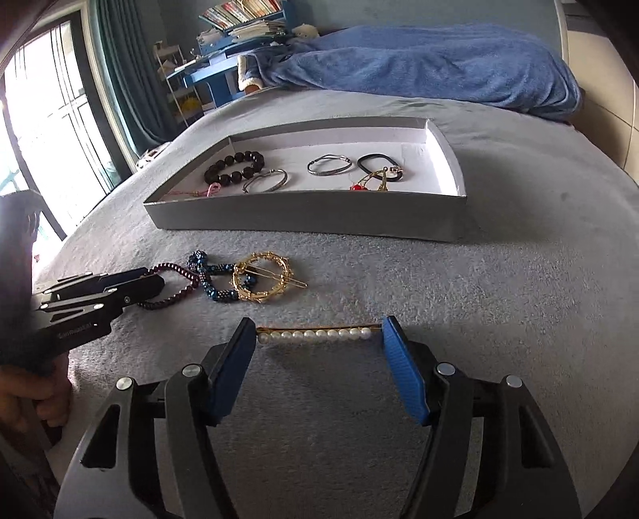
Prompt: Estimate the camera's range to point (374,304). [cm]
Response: Estimated at 13.0 centimetres.

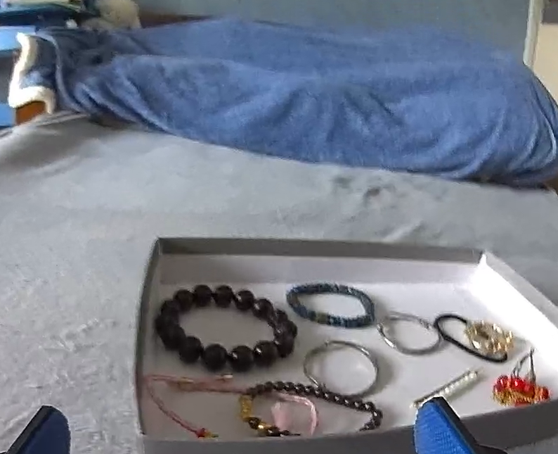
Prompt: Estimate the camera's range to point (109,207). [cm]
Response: Estimated at 44.7 centimetres.

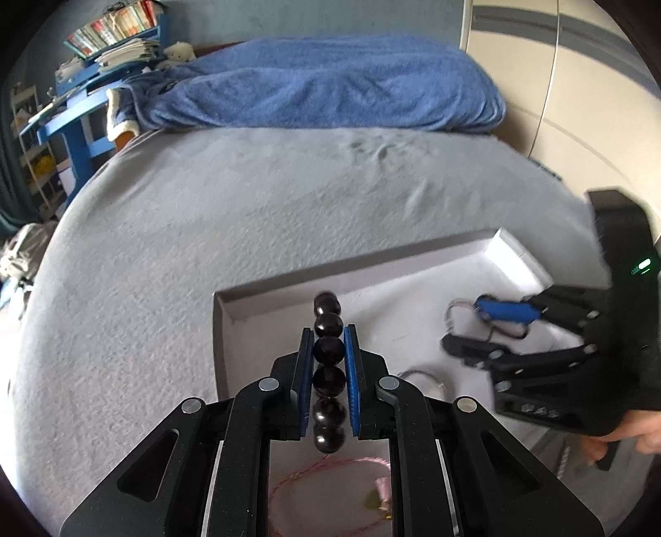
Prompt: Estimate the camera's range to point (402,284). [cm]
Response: Estimated at 21.9 centimetres.

